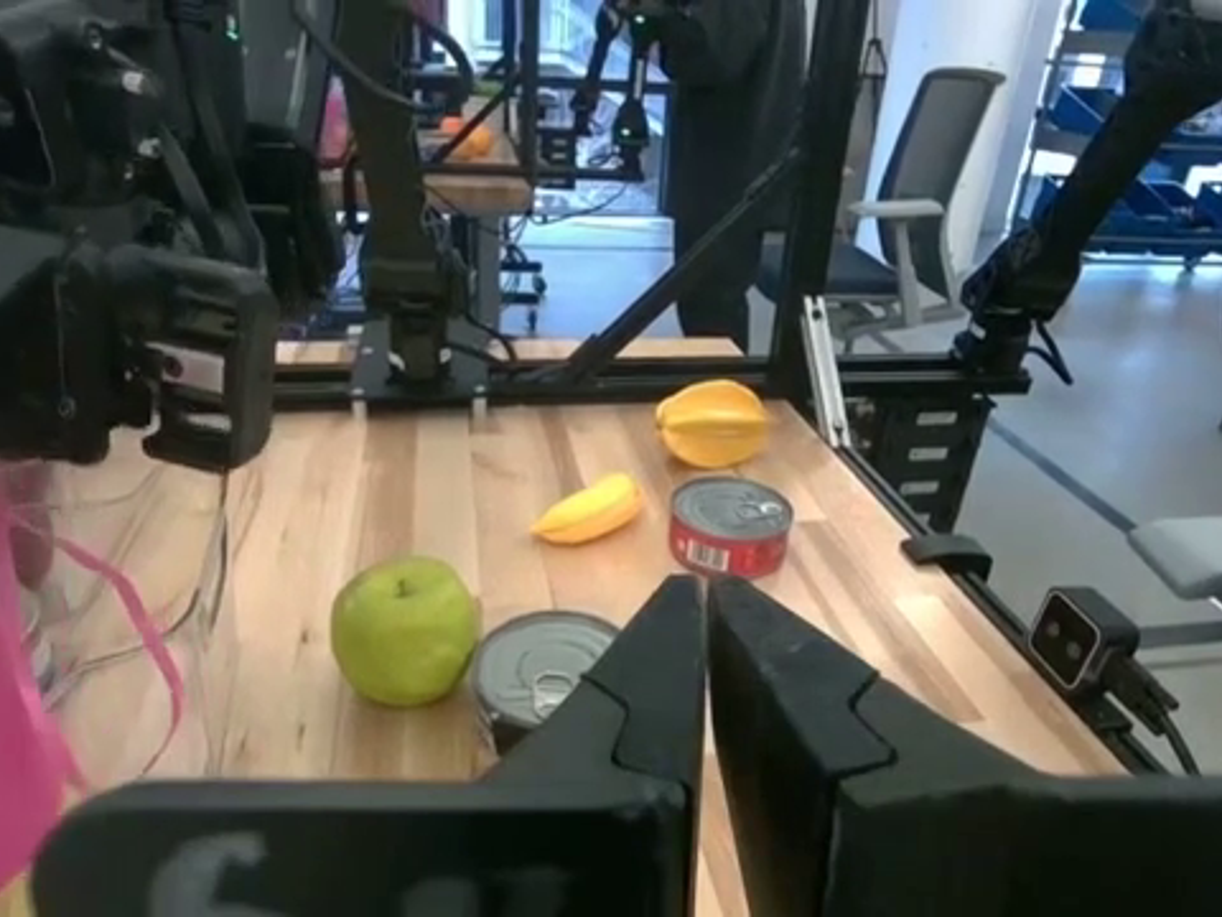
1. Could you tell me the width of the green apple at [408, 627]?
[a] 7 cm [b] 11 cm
a
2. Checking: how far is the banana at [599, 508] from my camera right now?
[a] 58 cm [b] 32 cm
a
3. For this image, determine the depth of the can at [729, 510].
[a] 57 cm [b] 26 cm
a
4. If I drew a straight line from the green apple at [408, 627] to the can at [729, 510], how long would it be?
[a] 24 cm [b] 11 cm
a
